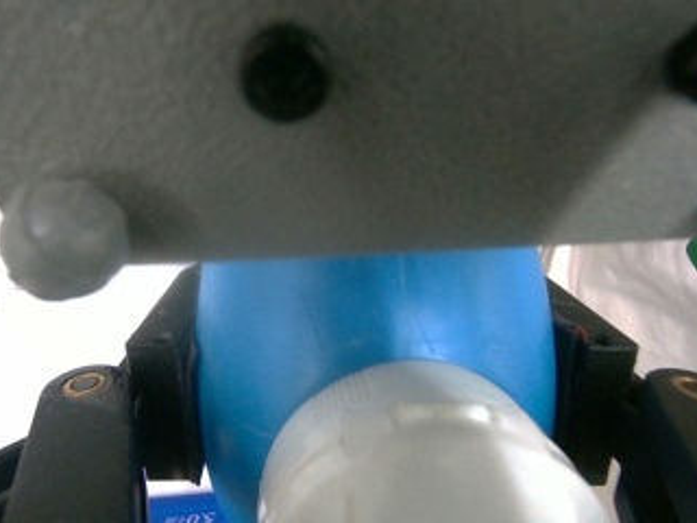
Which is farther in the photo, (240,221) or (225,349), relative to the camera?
(225,349)

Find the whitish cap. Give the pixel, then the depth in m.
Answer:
(428, 456), 0.050 m

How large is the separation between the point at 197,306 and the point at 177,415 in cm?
1.9

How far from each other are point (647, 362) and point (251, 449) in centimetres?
40.2

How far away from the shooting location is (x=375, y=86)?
38mm

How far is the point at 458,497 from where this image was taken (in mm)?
47

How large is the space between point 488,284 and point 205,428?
1.93 inches

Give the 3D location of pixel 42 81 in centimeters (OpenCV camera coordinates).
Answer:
(-2.4, -1.4, 3.5)

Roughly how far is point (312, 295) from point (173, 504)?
0.310m

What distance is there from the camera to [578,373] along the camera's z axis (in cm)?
7.8

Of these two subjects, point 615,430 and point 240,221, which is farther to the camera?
point 615,430

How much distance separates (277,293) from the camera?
0.218 ft

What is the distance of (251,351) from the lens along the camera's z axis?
0.067 m

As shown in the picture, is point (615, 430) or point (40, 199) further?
point (615, 430)

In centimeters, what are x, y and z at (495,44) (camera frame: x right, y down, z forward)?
(1.1, -1.7, 3.7)

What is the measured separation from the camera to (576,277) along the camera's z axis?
1.351 ft

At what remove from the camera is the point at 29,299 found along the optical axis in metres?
0.286

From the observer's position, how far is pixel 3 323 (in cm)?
28.5
